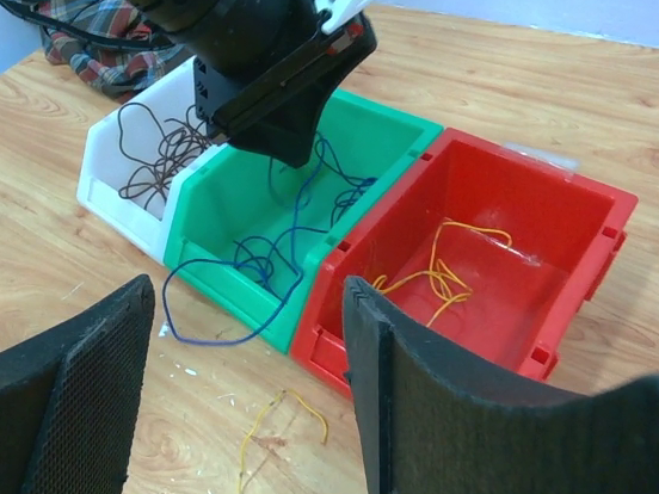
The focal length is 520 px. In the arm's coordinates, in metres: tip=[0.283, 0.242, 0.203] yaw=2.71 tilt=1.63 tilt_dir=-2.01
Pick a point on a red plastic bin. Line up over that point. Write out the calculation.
Red plastic bin: pixel (476, 184)
Going straight down, the gripper lands at: (315, 491)
Offset right in the picture ≈ 0.126 m
Offset up in the picture ≈ 0.171 m
Picture right, in the arm's axes = (cos(yaw), sin(yaw)) = (cos(2.71), sin(2.71)) = (-0.908, 0.418)
Picture up, in the arm's axes = (-sin(yaw), cos(yaw)) = (-0.418, -0.908)
Move = offset right × picture right + offset up × picture up = 0.126 × (-0.908, 0.418) + 0.171 × (-0.418, -0.908) = (-0.186, -0.103) m
Goal = tip + move = (0.283, 0.242) + (-0.186, -0.103) = (0.097, 0.139) m
Distance to move = √((-0.186)² + (-0.103)²) = 0.213 m
Lined up already (within 0.02 m)? 0.213 ≥ 0.02, so no
